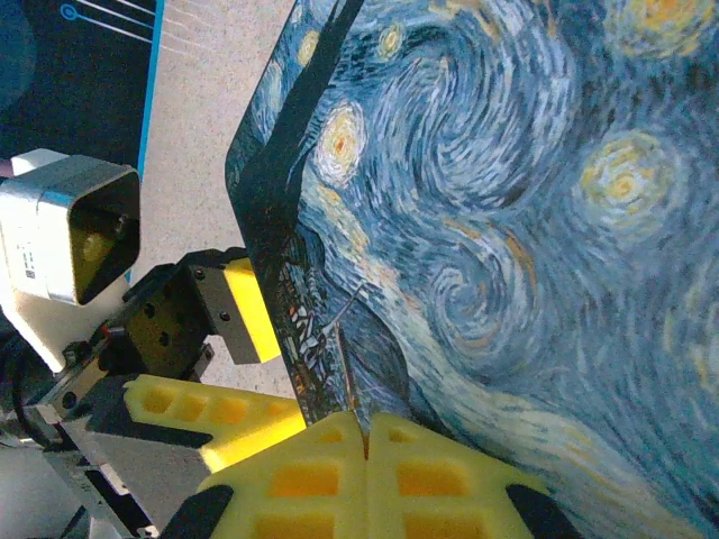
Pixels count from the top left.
[INFO] camera range to the surface at [537, 394] (cm): 7.5
[INFO] sensor-to-surface at [343, 420] distance (cm): 8.6
[INFO] the surface at [223, 277] observed depth (cm): 21.1
[INFO] depth to the surface at [152, 410] (cm): 14.0
[INFO] direct distance the surface at [469, 220]–the surface at [152, 410] (cm): 11.6
